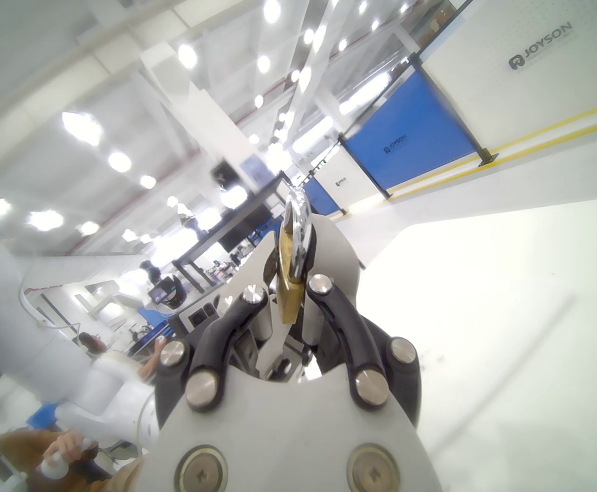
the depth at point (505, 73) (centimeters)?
142.6

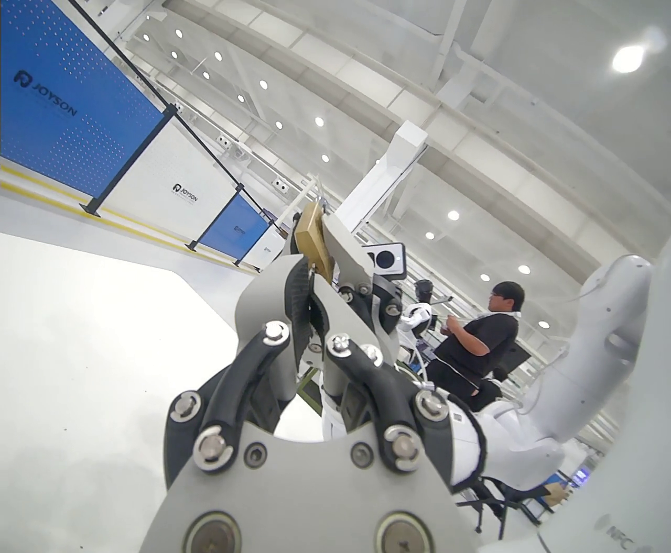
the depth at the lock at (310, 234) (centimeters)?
15.0

